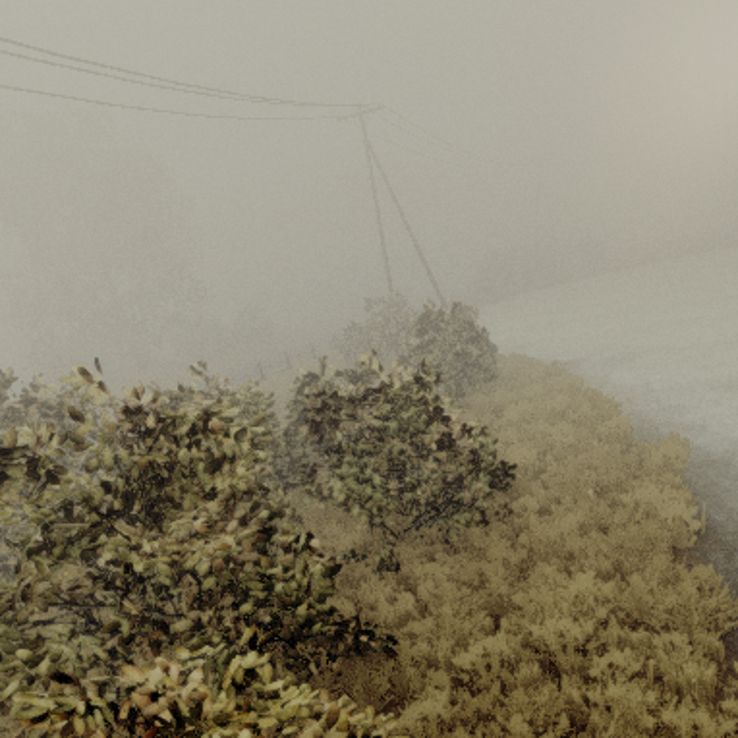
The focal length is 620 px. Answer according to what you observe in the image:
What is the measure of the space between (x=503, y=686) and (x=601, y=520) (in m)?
3.26

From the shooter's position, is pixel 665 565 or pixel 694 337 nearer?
pixel 665 565

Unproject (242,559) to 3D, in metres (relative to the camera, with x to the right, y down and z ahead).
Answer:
(-1.00, 1.55, 4.91)

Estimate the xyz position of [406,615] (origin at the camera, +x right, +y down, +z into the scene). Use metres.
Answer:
(0.48, 3.12, 7.39)

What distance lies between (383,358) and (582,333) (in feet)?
29.3

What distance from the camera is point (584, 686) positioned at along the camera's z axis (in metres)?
5.18

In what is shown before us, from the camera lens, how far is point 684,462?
9888 millimetres

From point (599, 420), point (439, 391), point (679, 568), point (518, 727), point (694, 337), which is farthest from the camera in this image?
point (694, 337)

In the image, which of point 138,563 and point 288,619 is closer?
point 138,563

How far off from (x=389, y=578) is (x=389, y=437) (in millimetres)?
1983

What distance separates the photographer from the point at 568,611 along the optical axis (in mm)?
6098

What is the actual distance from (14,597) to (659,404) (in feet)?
44.0

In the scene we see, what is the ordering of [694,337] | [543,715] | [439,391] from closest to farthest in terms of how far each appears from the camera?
[543,715]
[439,391]
[694,337]

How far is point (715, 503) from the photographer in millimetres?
8626

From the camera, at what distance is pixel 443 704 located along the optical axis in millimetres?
5219

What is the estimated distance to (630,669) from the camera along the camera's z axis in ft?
16.9

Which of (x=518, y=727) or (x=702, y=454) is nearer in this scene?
(x=518, y=727)

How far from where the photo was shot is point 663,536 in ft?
23.4

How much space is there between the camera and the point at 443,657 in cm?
612

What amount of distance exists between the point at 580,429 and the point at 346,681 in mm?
7797

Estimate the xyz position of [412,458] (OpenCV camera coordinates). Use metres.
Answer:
(0.66, 1.35, 8.88)
